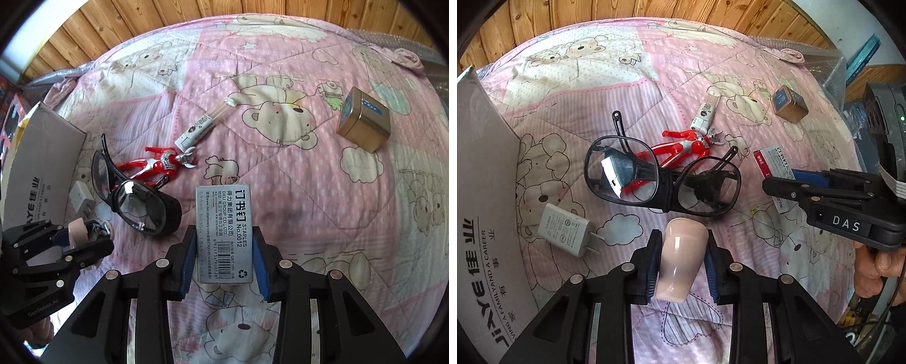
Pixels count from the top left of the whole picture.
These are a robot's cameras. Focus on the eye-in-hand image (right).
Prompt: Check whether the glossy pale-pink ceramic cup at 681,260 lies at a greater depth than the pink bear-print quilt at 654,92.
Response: No

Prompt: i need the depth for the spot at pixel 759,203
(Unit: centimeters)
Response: Close to 18.3 cm.

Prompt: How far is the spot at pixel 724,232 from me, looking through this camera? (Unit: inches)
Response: Approximately 6.4 in.

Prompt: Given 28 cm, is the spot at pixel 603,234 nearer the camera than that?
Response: Yes

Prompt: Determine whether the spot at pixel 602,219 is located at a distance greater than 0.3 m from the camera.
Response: No

